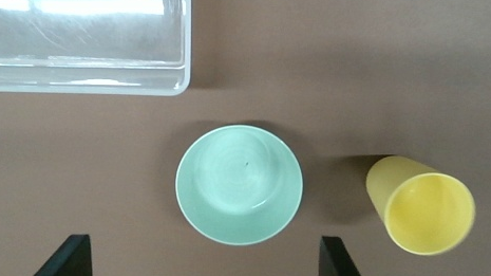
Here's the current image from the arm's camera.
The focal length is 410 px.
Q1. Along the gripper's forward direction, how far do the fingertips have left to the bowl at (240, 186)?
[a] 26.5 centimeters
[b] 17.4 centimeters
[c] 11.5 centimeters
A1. a

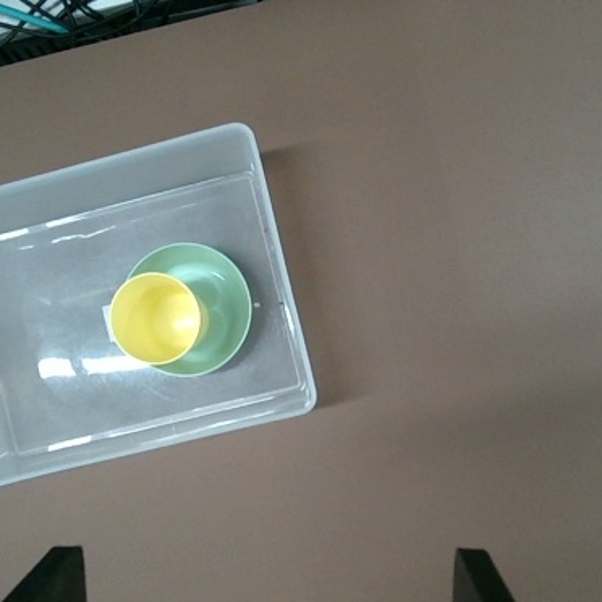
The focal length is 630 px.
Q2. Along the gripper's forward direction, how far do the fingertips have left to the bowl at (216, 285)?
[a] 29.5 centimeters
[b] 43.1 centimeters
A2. b

